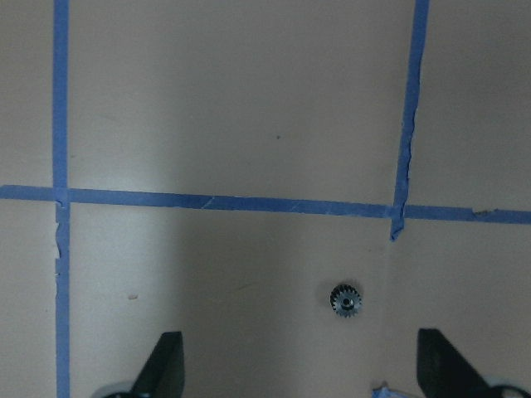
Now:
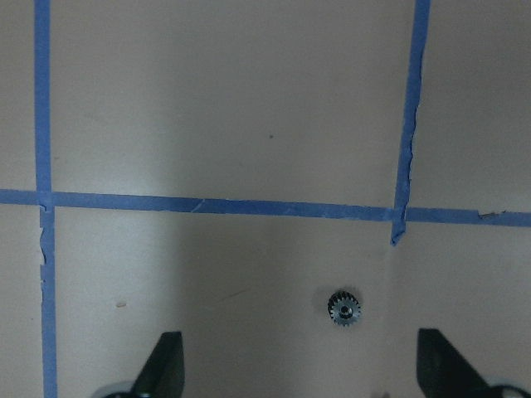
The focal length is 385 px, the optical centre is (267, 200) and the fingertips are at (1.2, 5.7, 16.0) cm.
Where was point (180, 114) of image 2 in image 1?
[189, 115]
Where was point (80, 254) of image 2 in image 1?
[94, 248]
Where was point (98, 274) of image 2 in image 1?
[111, 267]
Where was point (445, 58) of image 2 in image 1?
[442, 64]
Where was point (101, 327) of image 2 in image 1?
[113, 318]
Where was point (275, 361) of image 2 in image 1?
[279, 351]
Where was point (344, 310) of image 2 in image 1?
[346, 303]
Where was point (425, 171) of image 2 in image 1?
[423, 170]
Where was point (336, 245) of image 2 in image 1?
[338, 240]
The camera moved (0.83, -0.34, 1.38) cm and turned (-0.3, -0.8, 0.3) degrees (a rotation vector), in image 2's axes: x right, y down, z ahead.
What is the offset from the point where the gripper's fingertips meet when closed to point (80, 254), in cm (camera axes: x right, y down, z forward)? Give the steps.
Same point in image 1: (94, 248)
Lens distortion: small
With the camera's turn undone = (94, 248) rotated by (0.3, 0.8, -0.3) degrees = (101, 247)
Parallax in x = 101 − 80 = 21 px
Pixels from centre = 101 − 267 = -166 px
Depth = (focal length × move right − pixels from centre × move ahead) / parallax = (385 × 0.83 − (-166) × 1.38) / 21 = (319.55 − (-229.08)) / 21 = 548.63 / 21 = 26.1 cm
Right of the camera = (x − centre x) × depth / focal length = (80 − 267) × 26.1 / 385 = -12.7 cm
Down from the camera = (y − centre y) × depth / focal length = (254 − 200) × 26.1 / 385 = 3.7 cm
From the fingertips = (right, down, depth) − fingertips = (-12.7, 3.7, 26.1) − (1.2, 5.7, 16.0) = (-13.9, -2.0, 10.1) cm
If I closed now, would that point be between the fingertips? no
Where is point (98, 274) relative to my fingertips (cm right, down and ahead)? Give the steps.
Same point in image 1: (111, 267)
Lens distortion: small
With the camera's turn undone = (111, 267) rotated by (0.3, 0.8, -0.3) degrees = (118, 265)
Parallax in x = 118 − 98 = 20 px
Pixels from centre = 118 − 267 = -149 px
Depth = (focal length × move right − pixels from centre × move ahead) / parallax = (385 × 0.83 − (-149) × 1.38) / 20 = (319.55 − (-205.62)) / 20 = 525.17 / 20 = 26.3 cm
Right of the camera = (x − centre x) × depth / focal length = (98 − 267) × 26.3 / 385 = -11.5 cm
Down from the camera = (y − centre y) × depth / focal length = (274 − 200) × 26.3 / 385 = 5.1 cm
From the fingertips = (right, down, depth) − fingertips = (-11.5, 5.1, 26.3) − (1.2, 5.7, 16.0) = (-12.7, -0.6, 10.3) cm
If I closed now, would that point be between the fingertips? no
